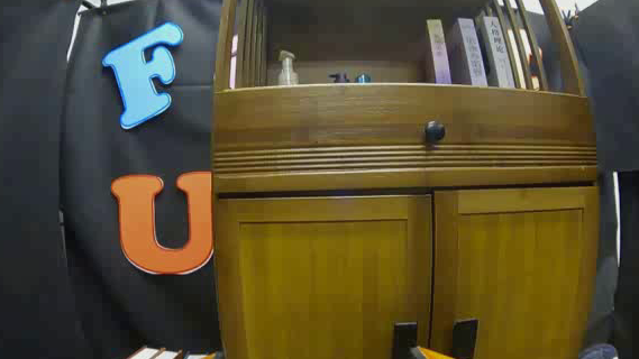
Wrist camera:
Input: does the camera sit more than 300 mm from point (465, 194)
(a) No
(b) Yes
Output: b
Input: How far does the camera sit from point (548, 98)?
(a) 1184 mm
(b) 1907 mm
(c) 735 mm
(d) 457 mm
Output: d
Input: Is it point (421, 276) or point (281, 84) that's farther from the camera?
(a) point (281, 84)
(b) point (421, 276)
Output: a
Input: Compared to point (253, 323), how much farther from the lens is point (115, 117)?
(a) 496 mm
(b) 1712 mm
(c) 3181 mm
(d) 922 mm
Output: a
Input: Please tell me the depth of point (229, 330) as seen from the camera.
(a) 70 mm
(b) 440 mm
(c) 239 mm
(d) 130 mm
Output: b
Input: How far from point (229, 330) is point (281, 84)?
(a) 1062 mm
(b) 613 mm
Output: b
